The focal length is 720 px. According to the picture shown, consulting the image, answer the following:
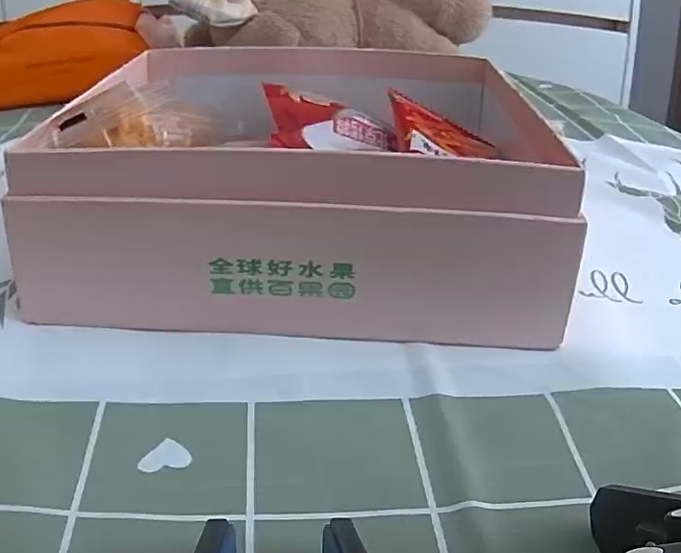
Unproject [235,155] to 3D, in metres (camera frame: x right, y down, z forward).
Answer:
(-0.030, -0.036, 0.208)

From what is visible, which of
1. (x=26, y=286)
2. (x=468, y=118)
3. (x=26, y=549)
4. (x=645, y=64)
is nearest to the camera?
(x=26, y=549)

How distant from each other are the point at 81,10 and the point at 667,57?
9.871 feet

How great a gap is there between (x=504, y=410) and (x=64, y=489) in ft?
0.43

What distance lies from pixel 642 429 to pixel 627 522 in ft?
0.20

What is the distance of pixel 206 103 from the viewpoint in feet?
1.26

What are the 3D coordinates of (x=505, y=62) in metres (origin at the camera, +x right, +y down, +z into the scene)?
(0.328, -0.428, 1.358)

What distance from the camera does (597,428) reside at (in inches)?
8.23

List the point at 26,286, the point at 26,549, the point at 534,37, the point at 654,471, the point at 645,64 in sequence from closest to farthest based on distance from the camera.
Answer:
the point at 26,549, the point at 654,471, the point at 26,286, the point at 534,37, the point at 645,64

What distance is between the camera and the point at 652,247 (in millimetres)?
331

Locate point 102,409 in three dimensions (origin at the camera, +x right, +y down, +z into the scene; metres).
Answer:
(-0.072, 0.039, 0.207)

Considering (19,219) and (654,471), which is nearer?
(654,471)

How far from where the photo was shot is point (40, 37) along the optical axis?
1.701 feet

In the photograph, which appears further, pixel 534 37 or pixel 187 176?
pixel 534 37

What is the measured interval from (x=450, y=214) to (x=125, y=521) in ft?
0.42

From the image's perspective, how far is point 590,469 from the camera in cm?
19.2

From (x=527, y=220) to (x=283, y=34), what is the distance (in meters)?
0.32

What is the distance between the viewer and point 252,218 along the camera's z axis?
21.8 cm

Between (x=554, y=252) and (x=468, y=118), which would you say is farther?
(x=468, y=118)

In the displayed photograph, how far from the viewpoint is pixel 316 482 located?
0.19 metres

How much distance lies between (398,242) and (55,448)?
0.396 feet

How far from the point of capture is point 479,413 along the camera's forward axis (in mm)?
213

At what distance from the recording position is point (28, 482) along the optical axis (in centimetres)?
17.8
